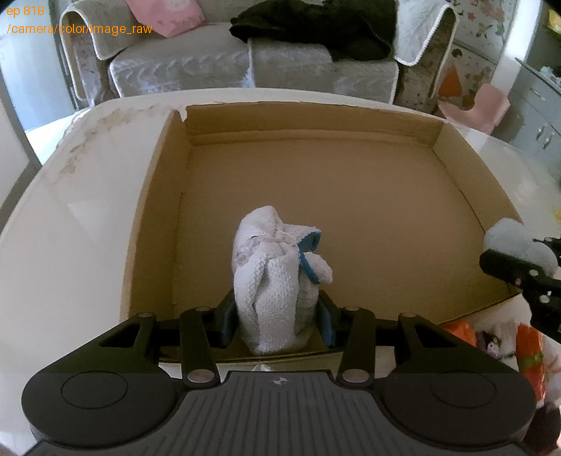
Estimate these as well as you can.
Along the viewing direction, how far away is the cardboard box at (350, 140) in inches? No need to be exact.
11
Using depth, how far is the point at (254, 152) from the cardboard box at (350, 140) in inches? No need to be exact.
4
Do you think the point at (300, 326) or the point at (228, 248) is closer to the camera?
point at (300, 326)
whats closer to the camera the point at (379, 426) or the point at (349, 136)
point at (379, 426)
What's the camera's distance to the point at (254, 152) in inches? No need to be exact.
10
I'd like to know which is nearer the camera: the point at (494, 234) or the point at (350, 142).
point at (494, 234)
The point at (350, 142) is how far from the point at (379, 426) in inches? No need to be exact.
11
